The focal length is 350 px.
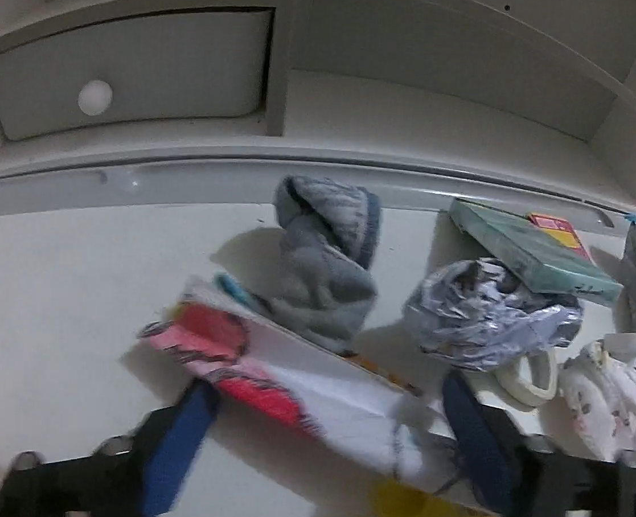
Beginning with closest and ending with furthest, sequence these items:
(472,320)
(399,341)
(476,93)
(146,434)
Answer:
(146,434)
(472,320)
(399,341)
(476,93)

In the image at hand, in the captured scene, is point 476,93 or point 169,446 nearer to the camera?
point 169,446

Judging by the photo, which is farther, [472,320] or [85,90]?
[85,90]

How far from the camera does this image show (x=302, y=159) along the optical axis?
0.23 metres

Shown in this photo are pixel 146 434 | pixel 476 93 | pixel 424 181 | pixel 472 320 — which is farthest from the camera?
pixel 476 93

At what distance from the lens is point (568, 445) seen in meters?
0.13

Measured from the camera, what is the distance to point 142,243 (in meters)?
0.17

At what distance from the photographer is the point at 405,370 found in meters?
0.15

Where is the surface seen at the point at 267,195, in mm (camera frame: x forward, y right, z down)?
(210, -30, -39)

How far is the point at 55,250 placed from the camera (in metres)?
0.16

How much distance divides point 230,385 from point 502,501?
0.291ft

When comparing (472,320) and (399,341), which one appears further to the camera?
(399,341)

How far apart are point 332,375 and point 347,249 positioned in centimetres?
4.7

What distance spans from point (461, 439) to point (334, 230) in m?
0.09

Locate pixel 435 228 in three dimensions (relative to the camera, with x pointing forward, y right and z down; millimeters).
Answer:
(219, 77, -21)

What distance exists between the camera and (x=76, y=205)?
0.19 metres

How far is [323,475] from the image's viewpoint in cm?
11.3

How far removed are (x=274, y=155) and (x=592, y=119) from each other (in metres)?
0.49

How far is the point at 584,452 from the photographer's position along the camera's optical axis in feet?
0.41

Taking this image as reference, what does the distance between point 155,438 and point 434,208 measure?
0.22 meters

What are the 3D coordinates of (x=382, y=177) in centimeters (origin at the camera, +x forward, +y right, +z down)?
(23.6, 4.5, -5.7)

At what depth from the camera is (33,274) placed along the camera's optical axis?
15.0 centimetres
